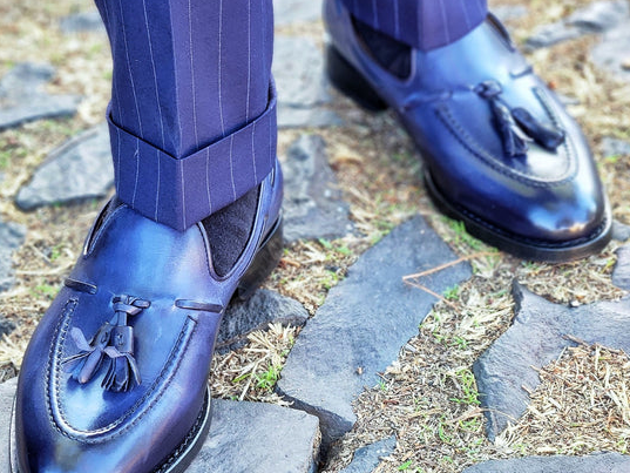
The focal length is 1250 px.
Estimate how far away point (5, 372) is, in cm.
78.9
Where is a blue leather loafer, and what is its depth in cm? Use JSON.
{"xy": [127, 365], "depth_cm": 68.6}
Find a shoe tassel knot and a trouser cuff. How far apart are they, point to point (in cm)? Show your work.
Shoe tassel knot: at (109, 349), depth ≈ 68.7 cm
Trouser cuff: at (194, 170), depth ≈ 70.1 cm
Difference in the image plane ≈ 10.9 cm
Depth difference = 70.1 - 68.7 = 1.4 cm
Straight-line distance = √(difference in the image plane² + depth difference²) = √(10.9² + 1.4²) = 11.0 cm
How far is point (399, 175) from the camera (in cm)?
94.6
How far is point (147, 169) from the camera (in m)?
0.70
